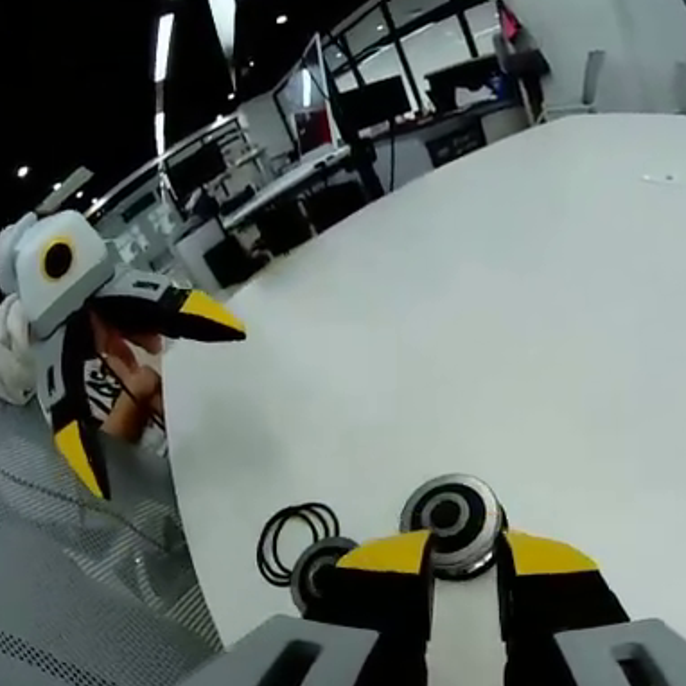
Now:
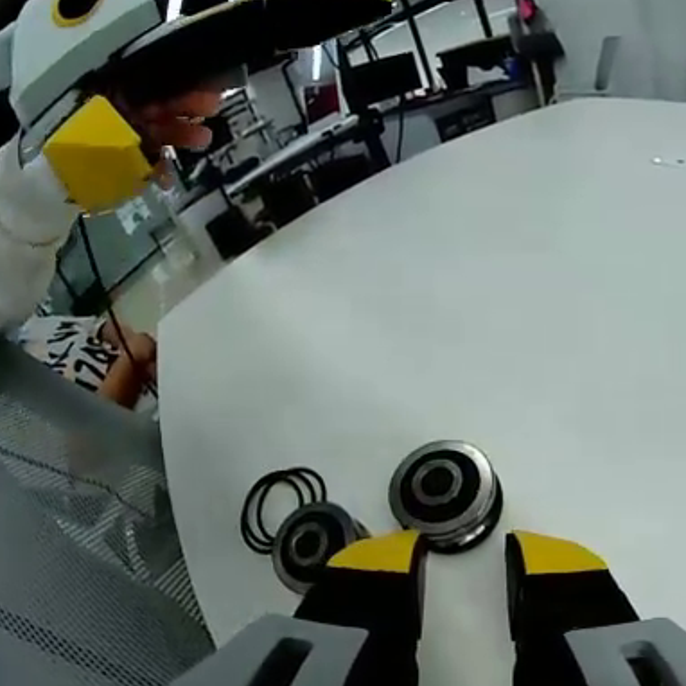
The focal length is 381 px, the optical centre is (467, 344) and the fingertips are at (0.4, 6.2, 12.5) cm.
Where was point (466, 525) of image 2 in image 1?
[473, 554]
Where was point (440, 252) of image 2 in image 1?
[437, 283]
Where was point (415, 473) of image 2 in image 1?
[425, 505]
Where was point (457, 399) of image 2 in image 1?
[460, 431]
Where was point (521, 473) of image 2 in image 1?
[520, 491]
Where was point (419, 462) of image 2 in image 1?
[428, 495]
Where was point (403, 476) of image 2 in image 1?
[413, 509]
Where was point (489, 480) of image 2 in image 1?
[494, 512]
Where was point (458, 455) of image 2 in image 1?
[465, 488]
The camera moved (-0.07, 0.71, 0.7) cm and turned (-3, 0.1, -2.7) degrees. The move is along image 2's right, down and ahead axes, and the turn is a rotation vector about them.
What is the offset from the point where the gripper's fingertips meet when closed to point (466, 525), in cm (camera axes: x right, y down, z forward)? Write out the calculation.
Same point in image 1: (473, 554)
Lens distortion: too large to triangulate
Estimated depth ≈ 12.5 cm
Right of the camera ≈ 0.0 cm
Down from the camera ≈ 6.4 cm
Offset = (right, down, depth) − fingertips = (0.0, 6.4, 12.5) − (0.4, 6.2, 12.5) = (-0.4, 0.2, 0.0) cm
If I closed now, would that point be between the fingertips? yes
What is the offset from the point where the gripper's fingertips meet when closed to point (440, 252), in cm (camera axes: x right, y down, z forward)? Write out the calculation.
Same point in image 1: (437, 283)
Lens distortion: small
Without the rotation = (437, 283) rotated by (3, -0.1, 2.7) degrees = (439, 261)
Parallax in y = 261 − 252 = 9 px, too small to triangulate
Estimated depth ≈ 31.0 cm
Right of the camera ≈ -2.2 cm
Down from the camera ≈ -7.7 cm
Offset = (right, down, depth) − fingertips = (-2.2, -7.7, 31.0) − (0.4, 6.2, 12.5) = (-2.6, -13.9, 18.5) cm
If I closed now, would that point be between the fingertips? no
